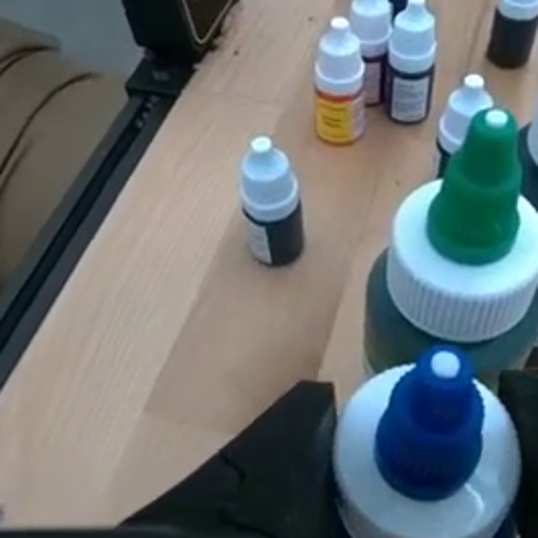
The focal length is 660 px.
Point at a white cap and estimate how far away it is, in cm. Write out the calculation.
Position in the image: (266, 185)
Endpoints: (269, 139), (269, 220)
Apparent span = 220 - 139 = 81 px
Real span: about 2.5 cm
Depth = focal length * real span / apparent span = 660 * 2.5 / 81 = 20.4 cm
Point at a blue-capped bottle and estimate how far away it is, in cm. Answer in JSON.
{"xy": [425, 441], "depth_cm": 8.3}
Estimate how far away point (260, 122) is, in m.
0.265
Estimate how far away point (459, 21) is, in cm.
30.2
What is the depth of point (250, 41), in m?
0.294
